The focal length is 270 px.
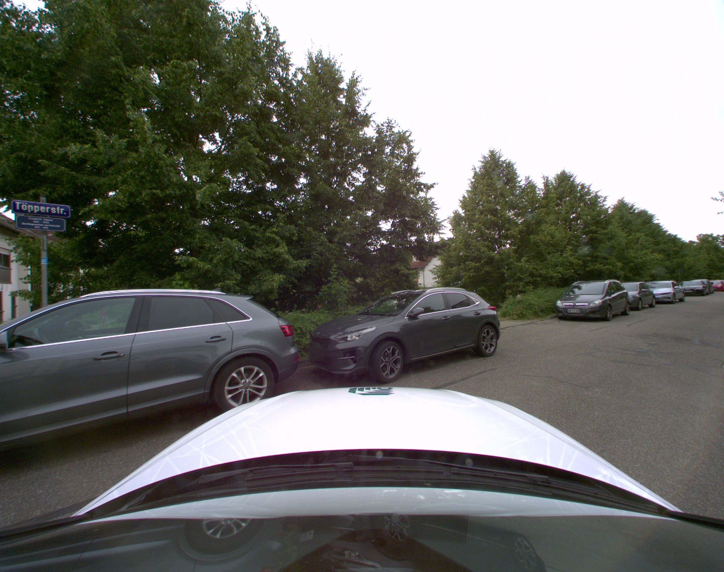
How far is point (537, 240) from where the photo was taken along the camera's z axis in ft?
48.1

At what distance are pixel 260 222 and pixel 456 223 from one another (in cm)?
1371

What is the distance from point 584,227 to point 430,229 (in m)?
16.7

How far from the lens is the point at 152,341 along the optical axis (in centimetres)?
288

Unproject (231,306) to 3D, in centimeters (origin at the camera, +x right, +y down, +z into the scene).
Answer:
(-175, 29, 349)

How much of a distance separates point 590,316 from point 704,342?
3724 millimetres

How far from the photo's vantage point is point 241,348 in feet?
10.7

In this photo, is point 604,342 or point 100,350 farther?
point 604,342

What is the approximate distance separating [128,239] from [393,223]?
25.8 ft

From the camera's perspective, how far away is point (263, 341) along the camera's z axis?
3539 mm

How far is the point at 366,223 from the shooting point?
29.3ft

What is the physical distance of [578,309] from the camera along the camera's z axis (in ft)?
34.9

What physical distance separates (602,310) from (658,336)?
3.06 metres

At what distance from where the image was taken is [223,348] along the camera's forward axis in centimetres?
324

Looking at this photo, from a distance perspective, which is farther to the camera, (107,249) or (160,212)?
(107,249)

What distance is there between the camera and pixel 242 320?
352 cm

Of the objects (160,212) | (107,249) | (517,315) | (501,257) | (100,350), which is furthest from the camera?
(501,257)

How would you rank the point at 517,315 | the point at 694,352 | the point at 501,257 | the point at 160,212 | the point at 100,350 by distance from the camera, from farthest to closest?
the point at 501,257
the point at 517,315
the point at 694,352
the point at 160,212
the point at 100,350

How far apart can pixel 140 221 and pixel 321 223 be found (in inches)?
185

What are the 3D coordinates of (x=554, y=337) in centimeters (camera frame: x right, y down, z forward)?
(518, 145, 750)

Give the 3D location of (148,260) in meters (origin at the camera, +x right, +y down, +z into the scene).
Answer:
(-6.00, -0.64, 7.44)

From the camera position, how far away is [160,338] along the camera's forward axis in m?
2.93

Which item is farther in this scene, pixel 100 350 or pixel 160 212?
pixel 160 212
